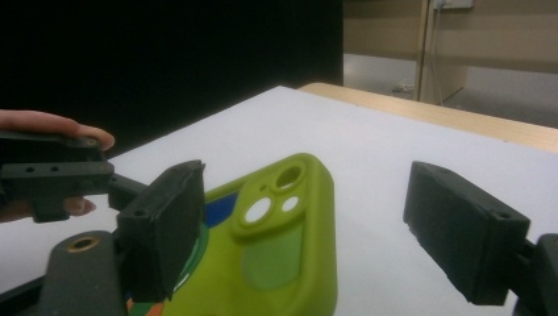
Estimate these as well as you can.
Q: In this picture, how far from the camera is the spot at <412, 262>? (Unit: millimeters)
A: Approximately 210 mm.
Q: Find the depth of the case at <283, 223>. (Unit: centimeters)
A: Approximately 9.5 cm.
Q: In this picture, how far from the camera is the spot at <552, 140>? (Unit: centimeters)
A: Approximately 32.9 cm.
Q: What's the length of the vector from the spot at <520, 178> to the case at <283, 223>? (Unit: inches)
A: Approximately 11.0 in.
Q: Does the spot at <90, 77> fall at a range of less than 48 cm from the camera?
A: No.
